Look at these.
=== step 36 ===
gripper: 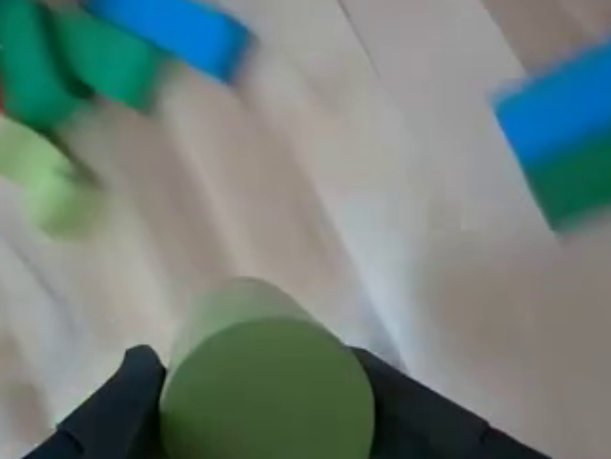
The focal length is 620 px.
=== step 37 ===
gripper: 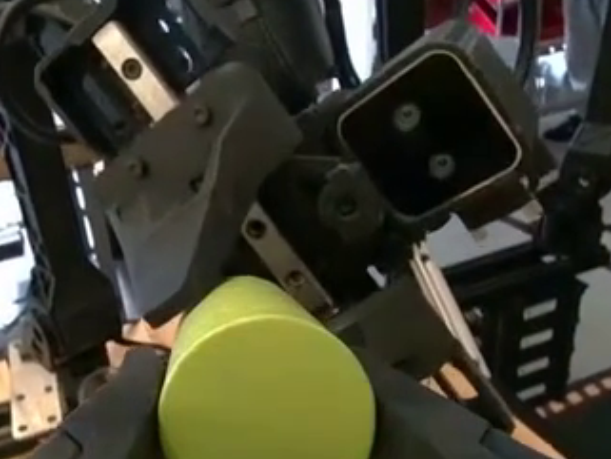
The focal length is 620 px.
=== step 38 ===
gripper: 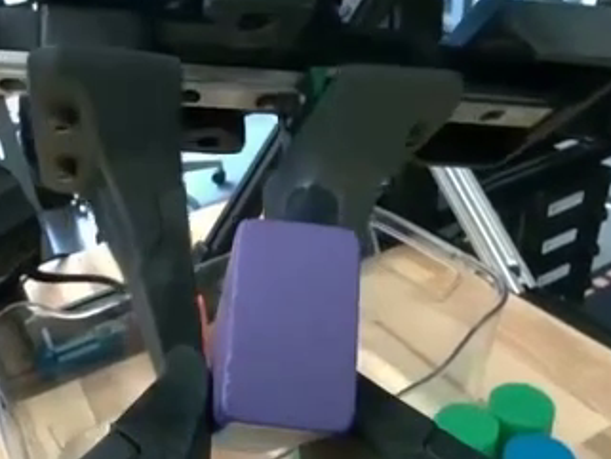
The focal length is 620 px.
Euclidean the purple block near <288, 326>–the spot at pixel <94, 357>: 412 mm
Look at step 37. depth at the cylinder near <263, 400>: 80 mm
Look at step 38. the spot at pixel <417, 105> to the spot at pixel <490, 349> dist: 340 mm
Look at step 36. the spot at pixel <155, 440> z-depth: 79 mm
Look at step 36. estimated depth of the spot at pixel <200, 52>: 270 mm
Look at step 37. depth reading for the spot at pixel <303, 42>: 257 mm
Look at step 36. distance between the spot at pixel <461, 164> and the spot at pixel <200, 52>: 118 mm
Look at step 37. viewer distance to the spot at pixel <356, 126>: 213 mm
